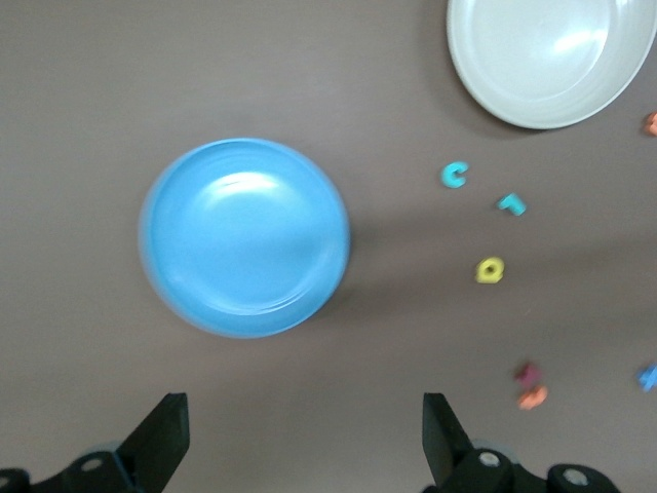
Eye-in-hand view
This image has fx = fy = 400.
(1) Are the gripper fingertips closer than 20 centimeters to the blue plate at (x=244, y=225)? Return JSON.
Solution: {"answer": false}
